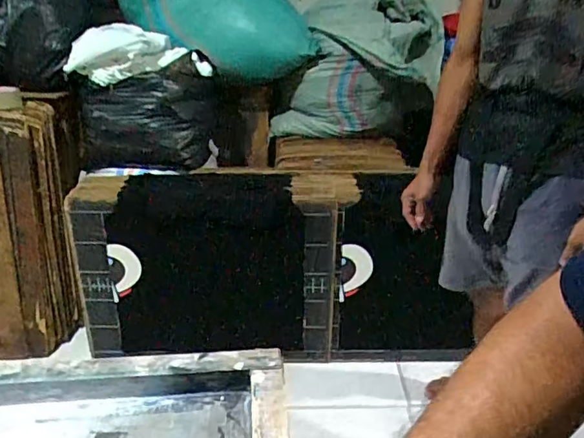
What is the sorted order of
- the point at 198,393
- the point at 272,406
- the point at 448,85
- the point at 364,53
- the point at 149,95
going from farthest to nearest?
the point at 364,53 → the point at 149,95 → the point at 448,85 → the point at 198,393 → the point at 272,406

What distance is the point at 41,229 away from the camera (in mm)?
1682

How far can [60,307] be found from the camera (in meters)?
1.759

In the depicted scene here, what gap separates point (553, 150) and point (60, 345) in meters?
1.638

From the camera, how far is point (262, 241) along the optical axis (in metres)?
1.554

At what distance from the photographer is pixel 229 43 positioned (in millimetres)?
1820

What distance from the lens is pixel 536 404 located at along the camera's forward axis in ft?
1.116

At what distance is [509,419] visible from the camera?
13.11 inches

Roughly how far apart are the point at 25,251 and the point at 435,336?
4.646ft

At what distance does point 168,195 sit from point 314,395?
77.0 cm

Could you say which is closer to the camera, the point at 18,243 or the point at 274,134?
the point at 18,243

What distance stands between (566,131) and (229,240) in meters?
0.968

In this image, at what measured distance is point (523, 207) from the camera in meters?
0.988

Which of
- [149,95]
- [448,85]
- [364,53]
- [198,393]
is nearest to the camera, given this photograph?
[198,393]

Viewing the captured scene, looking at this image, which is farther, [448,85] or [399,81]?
[399,81]

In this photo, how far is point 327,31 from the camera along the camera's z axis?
1679mm

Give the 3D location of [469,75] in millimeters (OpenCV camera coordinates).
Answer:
(404, -325, 1159)

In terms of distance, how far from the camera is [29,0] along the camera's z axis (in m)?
1.609

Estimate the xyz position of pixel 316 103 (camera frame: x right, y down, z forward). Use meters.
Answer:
(0.093, -0.433, 1.908)

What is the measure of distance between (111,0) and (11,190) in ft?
2.522

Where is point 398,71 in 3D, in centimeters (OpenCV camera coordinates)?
(36.7, -50.6, 175.1)

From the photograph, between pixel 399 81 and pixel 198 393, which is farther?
pixel 399 81

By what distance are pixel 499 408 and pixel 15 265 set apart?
176.2 centimetres
